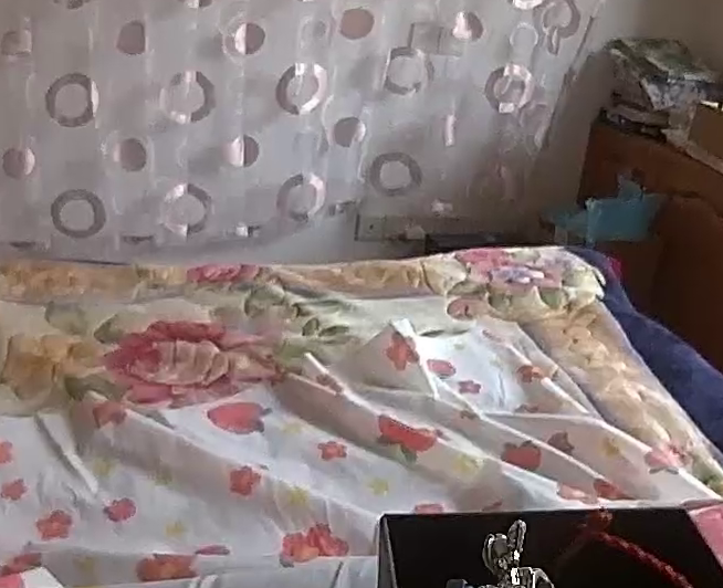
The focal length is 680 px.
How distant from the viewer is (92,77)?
1.673 m

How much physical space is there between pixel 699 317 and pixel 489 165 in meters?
0.788

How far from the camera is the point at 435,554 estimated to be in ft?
0.765

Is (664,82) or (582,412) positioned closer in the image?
(582,412)

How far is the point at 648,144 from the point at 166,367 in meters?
1.544

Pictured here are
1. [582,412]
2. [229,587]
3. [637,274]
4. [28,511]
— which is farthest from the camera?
[637,274]

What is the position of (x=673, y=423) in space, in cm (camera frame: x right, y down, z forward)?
(44.7, 17.9, 89.2)

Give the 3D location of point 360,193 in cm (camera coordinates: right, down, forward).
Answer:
(-0.8, -30.1, 204.0)

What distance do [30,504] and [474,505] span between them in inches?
19.42

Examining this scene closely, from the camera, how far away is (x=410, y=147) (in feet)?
6.565

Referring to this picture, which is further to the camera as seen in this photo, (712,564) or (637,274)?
(637,274)

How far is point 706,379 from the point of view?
1.010 meters

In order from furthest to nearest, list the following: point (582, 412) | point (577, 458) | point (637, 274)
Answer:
1. point (637, 274)
2. point (582, 412)
3. point (577, 458)

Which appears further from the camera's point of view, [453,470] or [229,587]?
[453,470]

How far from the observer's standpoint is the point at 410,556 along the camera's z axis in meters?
0.232

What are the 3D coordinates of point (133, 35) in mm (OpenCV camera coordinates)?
(-627, -702, 1662)

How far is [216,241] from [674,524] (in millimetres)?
1840

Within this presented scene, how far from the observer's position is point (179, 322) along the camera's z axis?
1072mm

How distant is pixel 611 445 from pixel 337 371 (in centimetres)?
38.5

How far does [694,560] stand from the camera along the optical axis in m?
0.224

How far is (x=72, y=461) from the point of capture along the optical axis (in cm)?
73.8

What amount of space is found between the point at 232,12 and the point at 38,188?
0.694m

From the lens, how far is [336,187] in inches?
79.19
